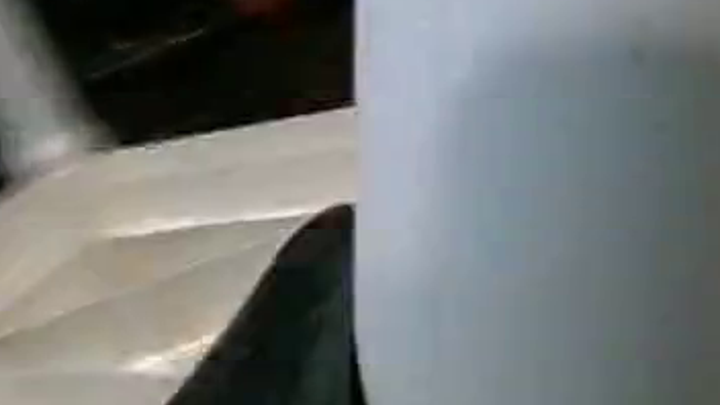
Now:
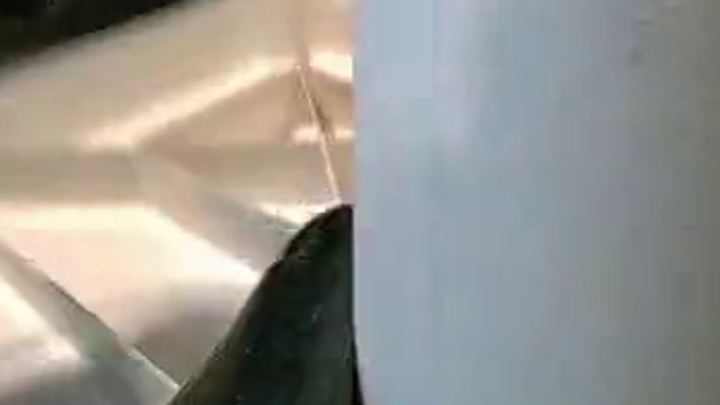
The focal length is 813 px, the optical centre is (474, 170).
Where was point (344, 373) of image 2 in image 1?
on the gripper
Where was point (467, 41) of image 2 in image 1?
moved
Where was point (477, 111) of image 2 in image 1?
moved
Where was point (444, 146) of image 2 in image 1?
moved
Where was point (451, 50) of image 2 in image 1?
moved
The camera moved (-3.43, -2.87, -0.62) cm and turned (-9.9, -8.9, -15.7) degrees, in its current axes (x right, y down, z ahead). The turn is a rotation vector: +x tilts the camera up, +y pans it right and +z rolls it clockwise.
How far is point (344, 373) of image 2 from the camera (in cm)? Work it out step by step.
In image 1: it moves with the camera, so can't triangulate
Depth ≈ 7.3 cm
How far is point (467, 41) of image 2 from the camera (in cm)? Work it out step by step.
In image 1: it moved, so can't triangulate
Depth ≈ 6.4 cm
